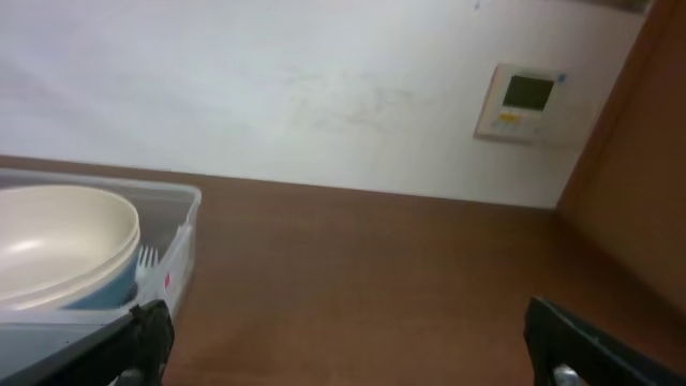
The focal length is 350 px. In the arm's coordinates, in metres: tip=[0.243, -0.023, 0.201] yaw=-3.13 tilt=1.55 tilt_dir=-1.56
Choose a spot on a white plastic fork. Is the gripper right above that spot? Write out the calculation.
White plastic fork: at (148, 255)
Going straight down, the gripper lands: below the picture
Gap right in the picture ≈ -0.195 m
Gap up in the picture ≈ 0.250 m
Picture right, in the arm's axes = (cos(yaw), sin(yaw)) = (cos(-3.13), sin(-3.13)) = (-1.000, -0.012)
Picture up, in the arm's axes = (-sin(yaw), cos(yaw)) = (0.012, -1.000)
Move = gap right * picture right + gap up * picture up = -0.195 * (-1.000, -0.012) + 0.250 * (0.012, -1.000) = (0.198, -0.248) m
New position = tip + move = (0.243, -0.023) + (0.198, -0.248) = (0.441, -0.271) m
Length of the move = sqrt(0.198^2 + (-0.248)^2) = 0.317 m
Lined up (within 0.02 m)? 0.317 >= 0.02, so no
